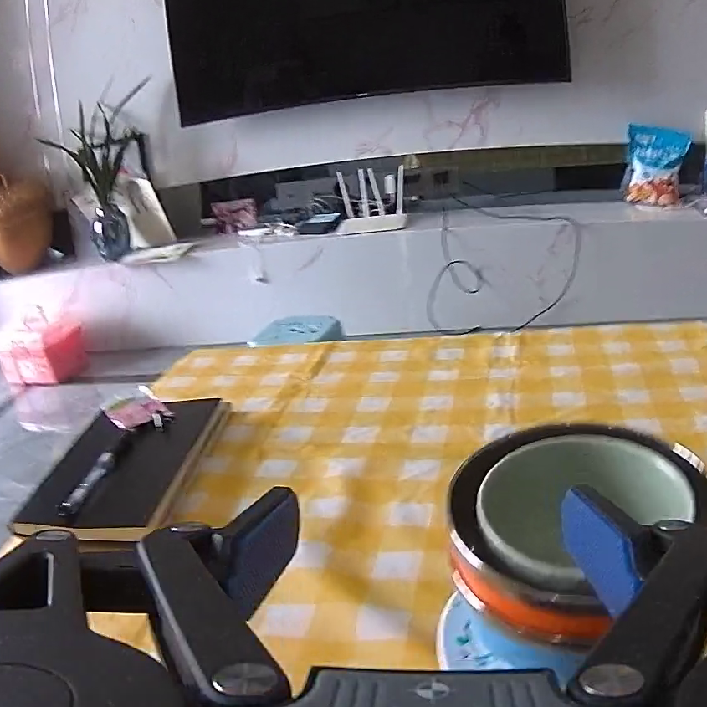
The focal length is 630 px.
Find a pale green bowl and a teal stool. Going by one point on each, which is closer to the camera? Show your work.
Pale green bowl: pixel (522, 491), depth ≈ 28.1 cm
Teal stool: pixel (323, 325), depth ≈ 156.1 cm
Comparison: 28.1 < 156.1
Closer to the camera: pale green bowl
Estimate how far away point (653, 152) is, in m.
1.750
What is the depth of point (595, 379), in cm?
60.3
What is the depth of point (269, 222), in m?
1.980
